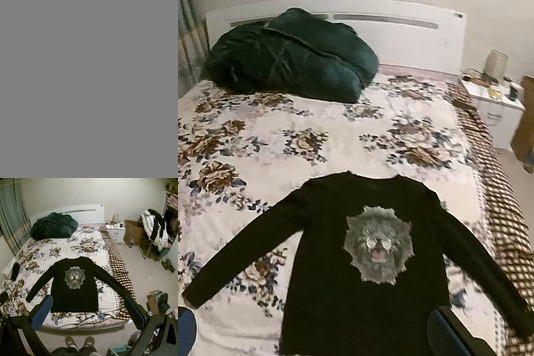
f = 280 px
The distance from the camera to pixel (421, 195) is 0.95 meters.
The estimated distance from pixel (440, 100) to pixel (294, 66) is 0.83 meters.
Going straight from pixel (233, 49) to the floral quilt near (263, 144) covers 0.80 meters.
The distance between the camera and the floral quilt near (263, 144) comes out to 1.15 meters.
The distance between the camera and pixel (456, 286) comes out to 0.76 meters.
The camera sees pixel (309, 86) at a depth of 1.41 meters.
In the depth comparison of pixel (451, 45) and pixel (233, 49), the closer one is pixel (233, 49).
The camera is separated from pixel (294, 66) by 1.41 meters.
